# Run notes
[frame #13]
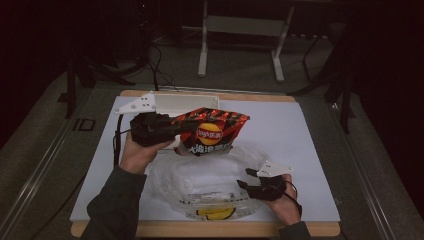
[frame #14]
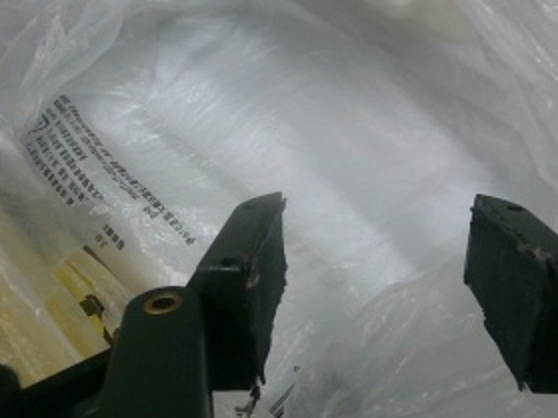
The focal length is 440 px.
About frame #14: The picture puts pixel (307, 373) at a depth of 151 mm.
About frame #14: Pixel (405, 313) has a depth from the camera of 152 mm.
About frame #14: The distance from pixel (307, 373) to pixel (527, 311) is 95 mm.
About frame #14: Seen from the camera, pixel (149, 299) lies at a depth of 73 mm.
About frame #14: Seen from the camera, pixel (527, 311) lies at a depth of 72 mm.
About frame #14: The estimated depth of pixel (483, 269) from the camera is 90 mm.
